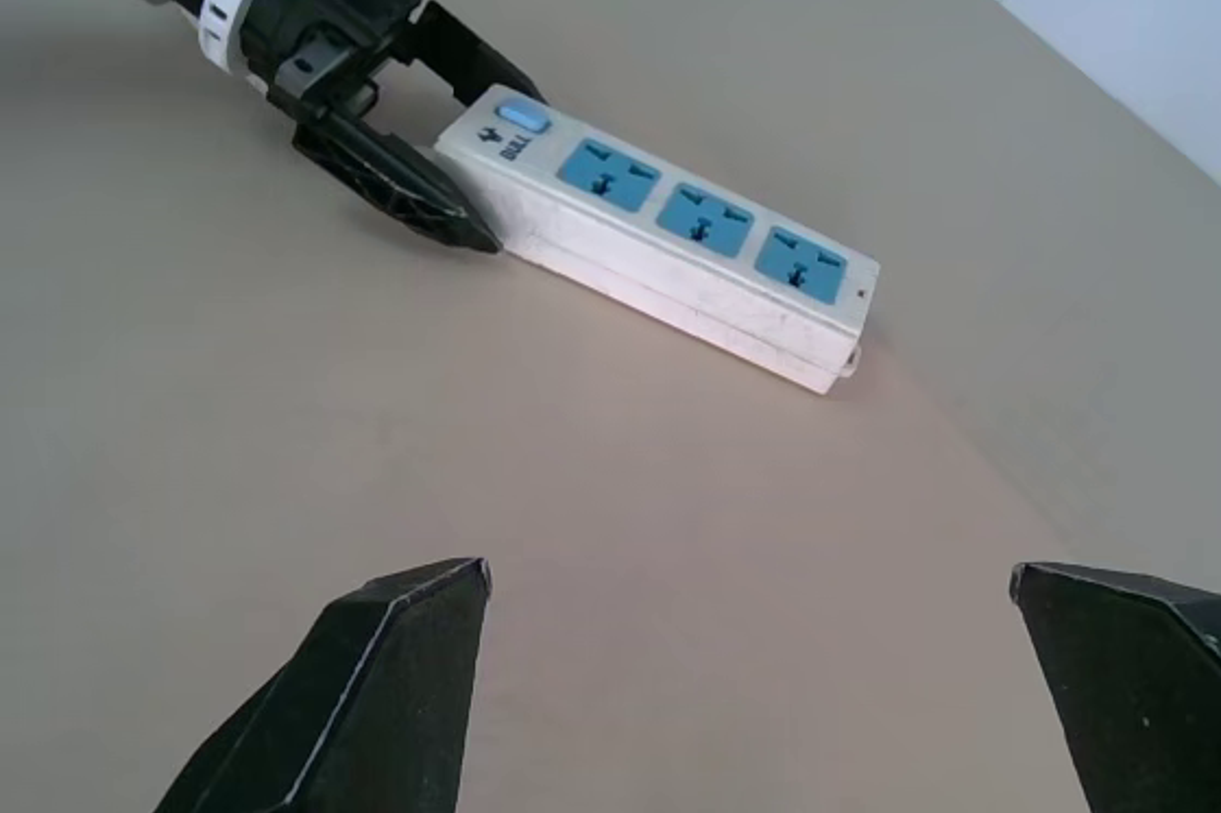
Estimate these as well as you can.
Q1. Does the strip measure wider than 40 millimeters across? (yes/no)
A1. yes

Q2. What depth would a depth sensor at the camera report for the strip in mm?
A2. 341 millimeters

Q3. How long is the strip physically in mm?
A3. 174 millimeters

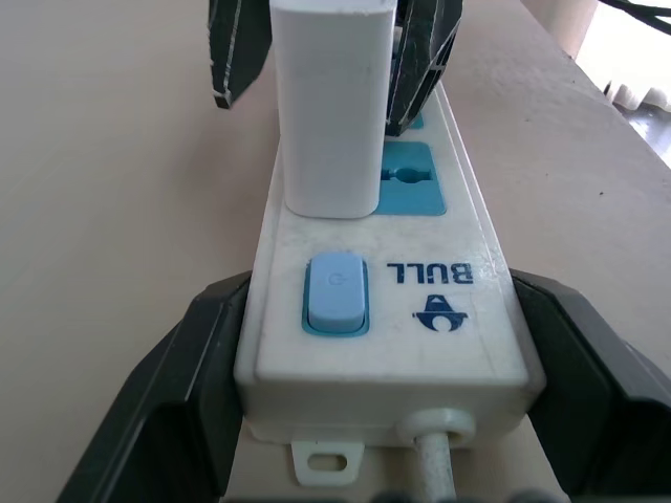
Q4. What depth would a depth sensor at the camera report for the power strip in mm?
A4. 85 millimeters

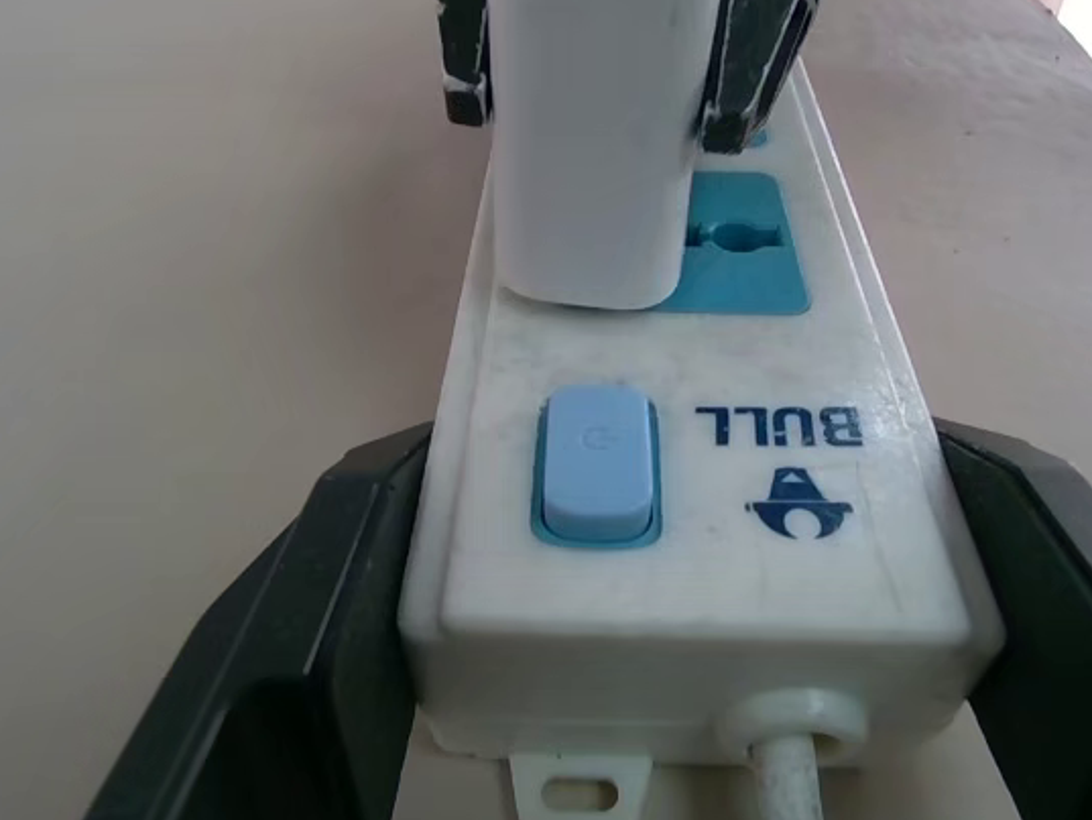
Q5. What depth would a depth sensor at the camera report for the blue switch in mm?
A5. 84 millimeters

